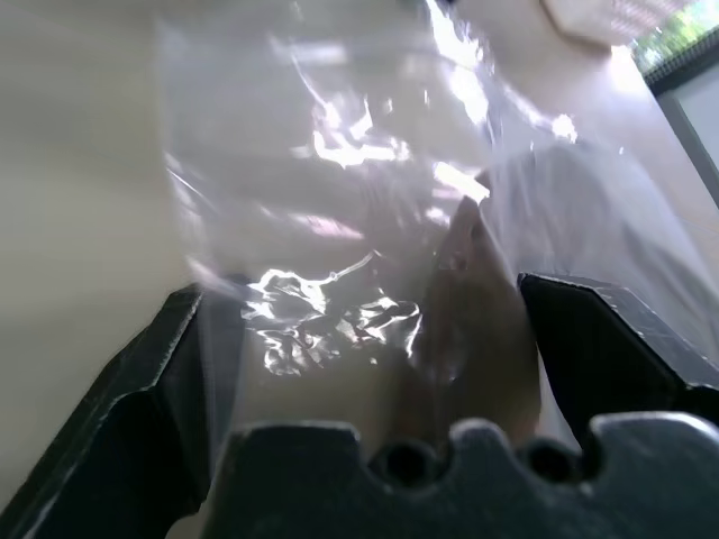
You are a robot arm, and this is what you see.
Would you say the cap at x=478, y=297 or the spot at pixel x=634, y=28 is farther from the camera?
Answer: the spot at pixel x=634, y=28
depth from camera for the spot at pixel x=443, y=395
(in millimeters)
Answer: 91mm
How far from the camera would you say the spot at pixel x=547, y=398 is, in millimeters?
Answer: 103mm
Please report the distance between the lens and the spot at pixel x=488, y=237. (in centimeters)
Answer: 10.6cm
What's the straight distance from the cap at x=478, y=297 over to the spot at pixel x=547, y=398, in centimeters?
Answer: 3.1cm
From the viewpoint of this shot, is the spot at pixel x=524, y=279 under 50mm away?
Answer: no
